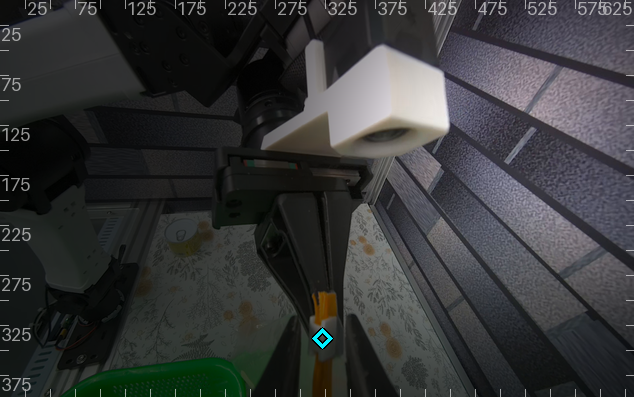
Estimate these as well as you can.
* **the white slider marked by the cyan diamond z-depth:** 101 millimetres
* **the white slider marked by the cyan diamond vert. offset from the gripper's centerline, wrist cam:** down by 9 millimetres
